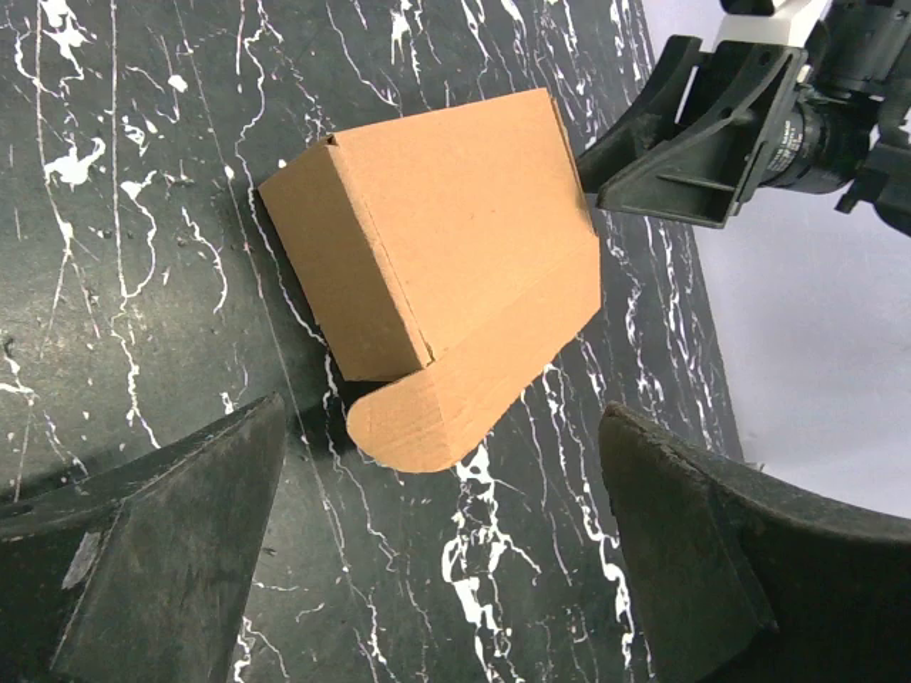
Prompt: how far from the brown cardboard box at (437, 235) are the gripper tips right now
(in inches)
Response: 4.1 in.

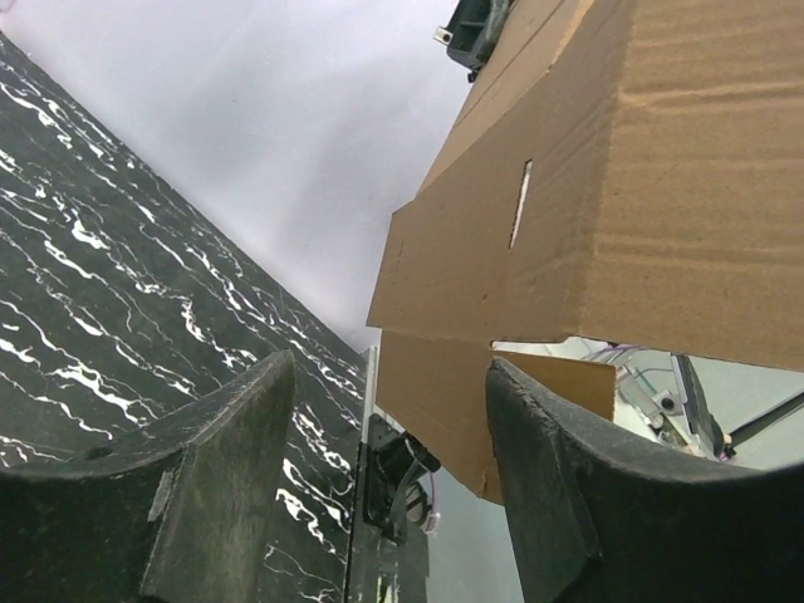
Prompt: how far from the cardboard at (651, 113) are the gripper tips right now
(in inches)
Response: 3.7 in.

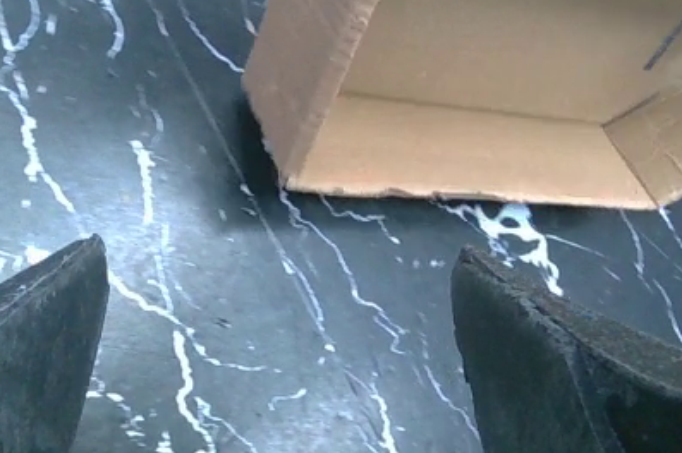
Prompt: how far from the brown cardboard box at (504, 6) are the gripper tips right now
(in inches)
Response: 5.5 in.

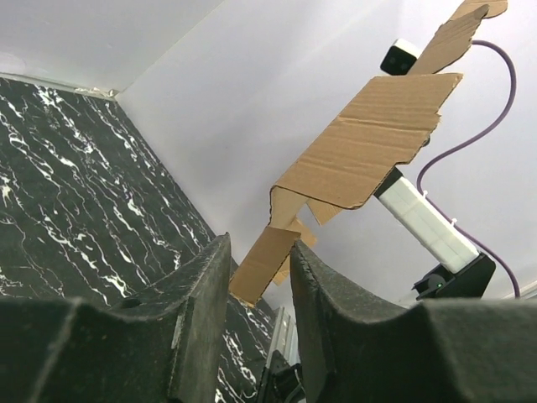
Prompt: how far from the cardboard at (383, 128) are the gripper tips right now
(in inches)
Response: 3.2 in.

